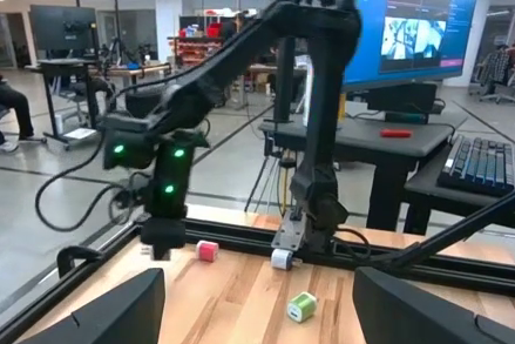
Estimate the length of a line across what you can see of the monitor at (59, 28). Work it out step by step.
Actual size ≈ 60.5 cm
Edge pixels: (32, 28), (94, 28)
Apparent size = 94 - 32 = 62 px
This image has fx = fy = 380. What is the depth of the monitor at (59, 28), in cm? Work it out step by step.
Distance = focal length · actual size / apparent size = 380 · 60.5 / 62 = 370.8 cm
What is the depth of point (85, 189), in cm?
339.6
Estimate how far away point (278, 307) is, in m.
0.582
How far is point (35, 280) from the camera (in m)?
2.138
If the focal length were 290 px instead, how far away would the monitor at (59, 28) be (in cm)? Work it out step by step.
Distance = focal length · actual size / apparent size = 290 · 60.5 / 62 = 283.0 cm
